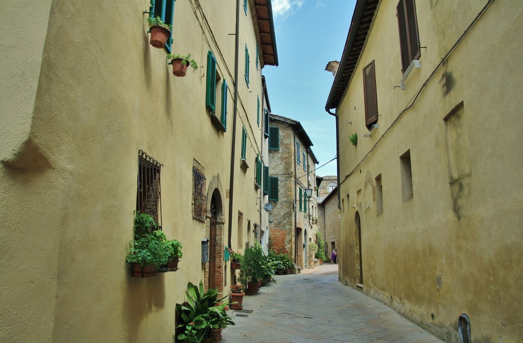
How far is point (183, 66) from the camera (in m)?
4.641
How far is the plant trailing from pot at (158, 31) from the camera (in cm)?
394.7
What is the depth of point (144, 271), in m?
3.590
